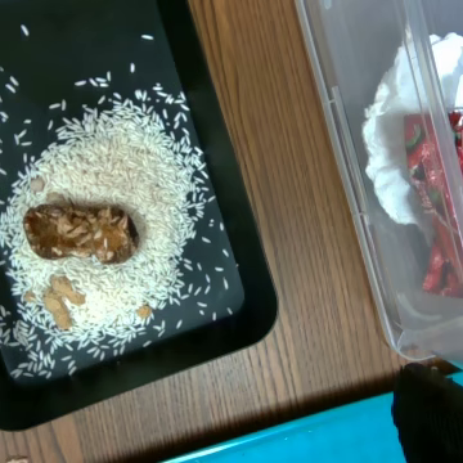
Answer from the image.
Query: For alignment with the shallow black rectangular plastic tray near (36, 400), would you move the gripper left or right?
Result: For the shallow black rectangular plastic tray near (36, 400), it's left.
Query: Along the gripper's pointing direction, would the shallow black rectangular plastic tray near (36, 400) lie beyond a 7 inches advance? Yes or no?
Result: no
